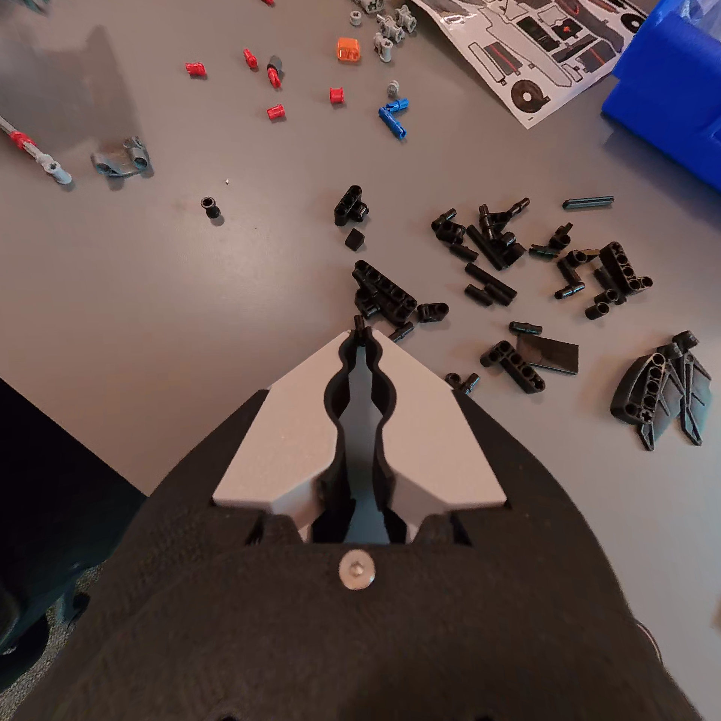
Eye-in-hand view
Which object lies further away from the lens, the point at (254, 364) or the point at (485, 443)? The point at (254, 364).
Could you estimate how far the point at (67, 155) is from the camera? 169 mm.
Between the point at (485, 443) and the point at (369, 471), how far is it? 76 mm.
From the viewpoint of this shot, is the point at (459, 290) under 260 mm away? Yes.
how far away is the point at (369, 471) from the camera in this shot 141 mm.
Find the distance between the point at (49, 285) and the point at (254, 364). 110 mm.
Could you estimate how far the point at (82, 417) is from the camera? 138 mm.
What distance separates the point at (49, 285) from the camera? 151 mm.
